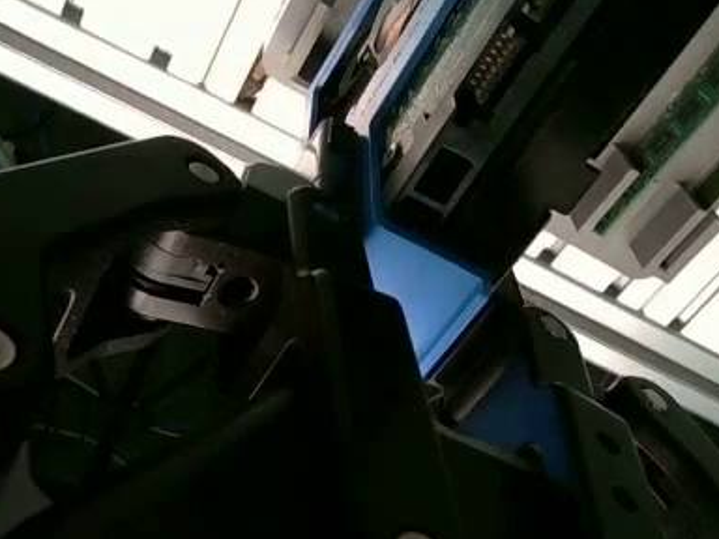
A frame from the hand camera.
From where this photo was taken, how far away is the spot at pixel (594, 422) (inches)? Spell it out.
Four inches.
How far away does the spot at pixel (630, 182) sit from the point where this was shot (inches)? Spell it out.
Twelve inches.
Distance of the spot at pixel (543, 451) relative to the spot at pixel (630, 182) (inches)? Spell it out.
Nine inches.
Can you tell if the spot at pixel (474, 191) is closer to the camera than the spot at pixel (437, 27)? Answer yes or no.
Yes.
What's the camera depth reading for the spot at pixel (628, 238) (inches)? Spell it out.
Thirteen inches.
